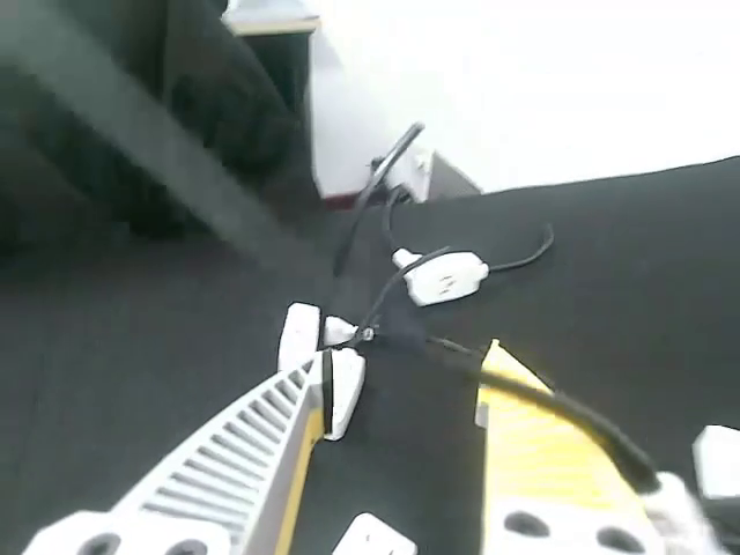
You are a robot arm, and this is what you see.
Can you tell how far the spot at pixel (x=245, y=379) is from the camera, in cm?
About 33.0 centimeters.
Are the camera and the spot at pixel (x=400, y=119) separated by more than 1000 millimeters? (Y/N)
Y
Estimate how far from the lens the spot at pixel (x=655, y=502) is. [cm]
Roughly 8.4 centimeters from the viewpoint.
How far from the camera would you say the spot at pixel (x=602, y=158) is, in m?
About 0.923 meters from the camera.
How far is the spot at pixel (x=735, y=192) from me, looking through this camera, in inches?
Depth: 21.9 inches.
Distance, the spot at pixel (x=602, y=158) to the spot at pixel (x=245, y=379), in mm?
It's about 819 millimeters.
